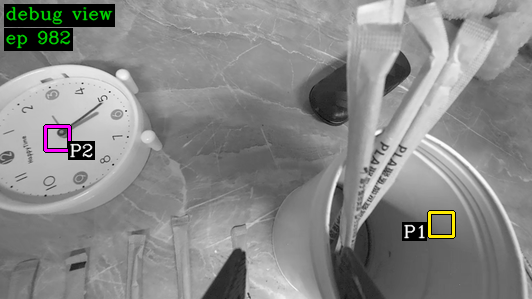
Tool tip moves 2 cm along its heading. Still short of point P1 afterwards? Yes
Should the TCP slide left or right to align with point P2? Left
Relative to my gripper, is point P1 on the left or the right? Right
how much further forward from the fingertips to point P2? Approx. 11.3 cm
